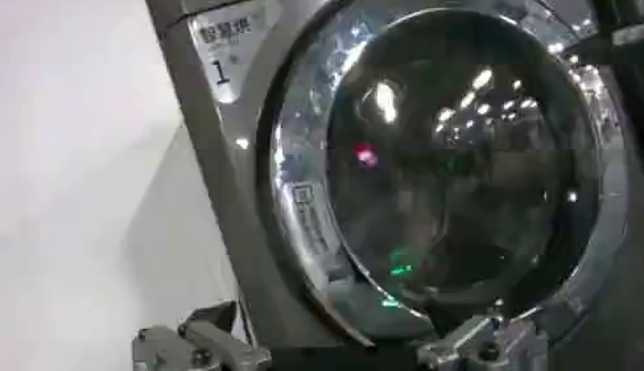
Looking at this photo, is the door at [461, 159] or the spot at pixel [351, 285] farther from where the picture was taken?
Answer:
the door at [461, 159]
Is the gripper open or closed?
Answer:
The gripper is open, with its two jaws spread apart.
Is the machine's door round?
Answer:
Yes, it's round.
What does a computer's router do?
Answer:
A router passes data between networks, such as a home network and the internet.
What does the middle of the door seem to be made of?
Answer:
It seems to be made of dark, shiny glass or clear plastic.
What depth would a depth sensor at the camera report for the spot at pixel [327, 308]?
Answer:
21.3 inches
Tell me how far into the scene the spot at pixel [395, 25] sits, measured from the camera.
Answer:
24.2 inches
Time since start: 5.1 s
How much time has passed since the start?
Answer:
5.1 seconds
